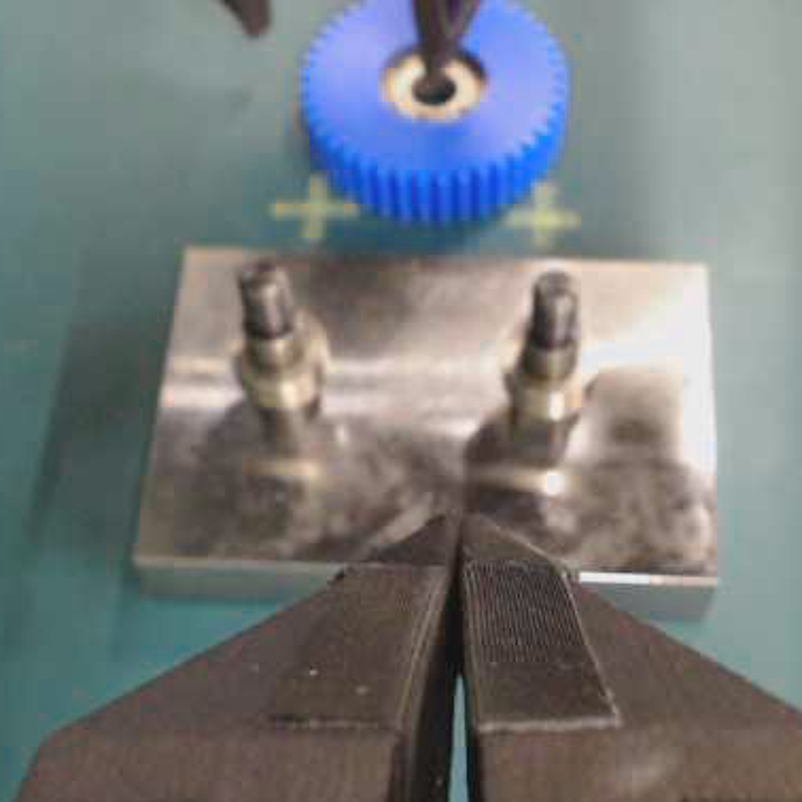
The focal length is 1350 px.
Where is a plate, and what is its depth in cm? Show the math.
Position in the image: (410, 455)
Edges: (156, 414), (715, 441)
Apparent size = √((715 − 156)² + (441 − 414)²) = 560 px
Real size ≈ 15.0 cm
Depth = focal length × real size ÷ apparent size = 1350 × 15.0 ÷ 560 = 36.2 cm
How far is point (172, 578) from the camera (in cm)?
35.1
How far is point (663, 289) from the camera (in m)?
0.381
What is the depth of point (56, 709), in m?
0.349
